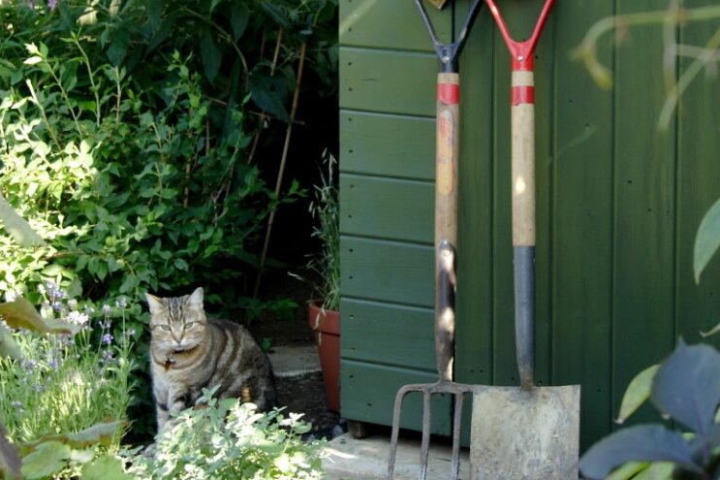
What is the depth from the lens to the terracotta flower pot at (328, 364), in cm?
408.4
